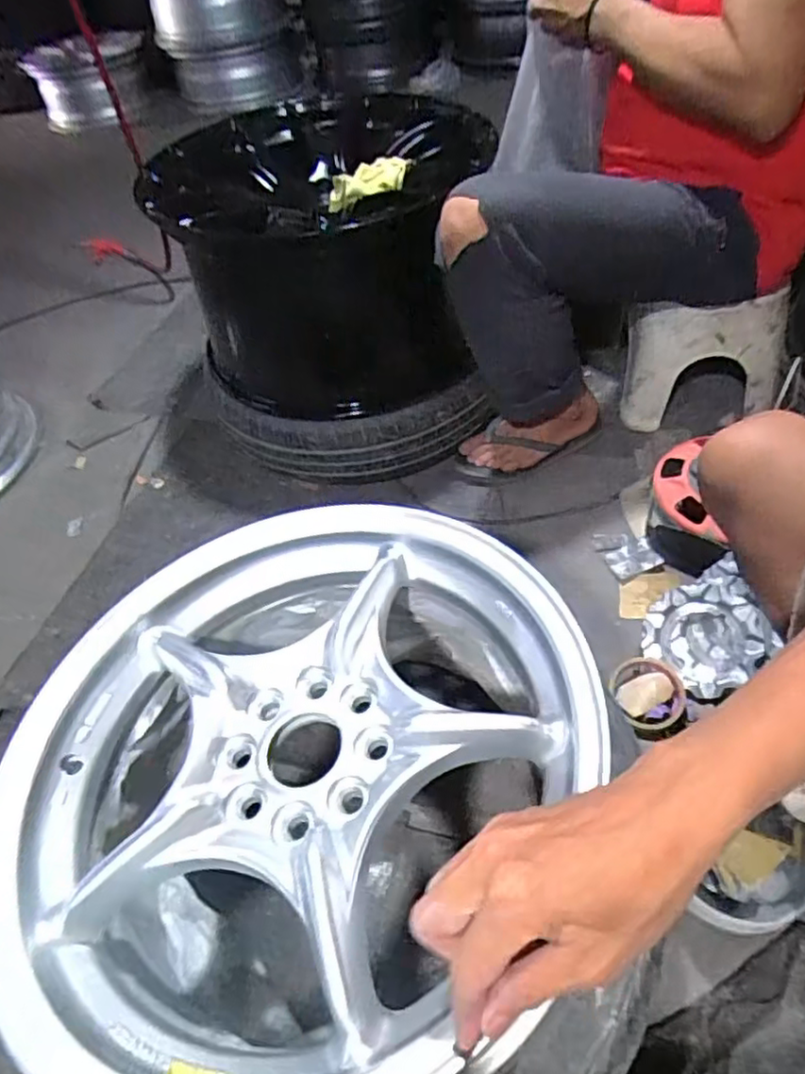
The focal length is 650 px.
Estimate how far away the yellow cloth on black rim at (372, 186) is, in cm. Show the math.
Edges: (329, 196), (409, 166)
True size ≈ 11.5 cm
Size in the image = √((409 − 329)² + (196 − 166)²) = 85 px
Distance = focal length × true size ÷ size in the image = 650 × 11.5 ÷ 85 = 87.9 cm
